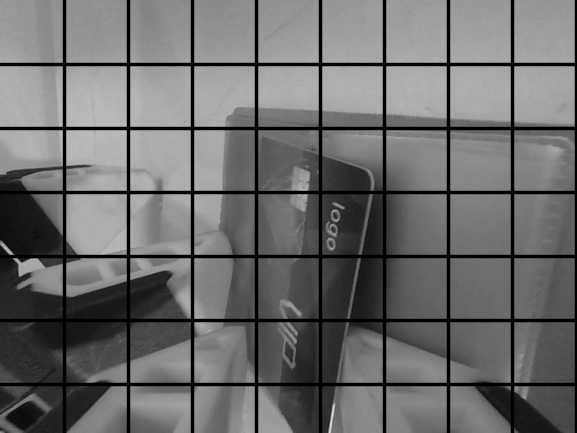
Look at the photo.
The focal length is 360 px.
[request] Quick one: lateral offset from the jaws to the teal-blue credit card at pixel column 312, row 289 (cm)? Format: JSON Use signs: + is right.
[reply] {"right_cm": 0.5}
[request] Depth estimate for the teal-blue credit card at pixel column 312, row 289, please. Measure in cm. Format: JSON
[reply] {"value_cm": 8.8}
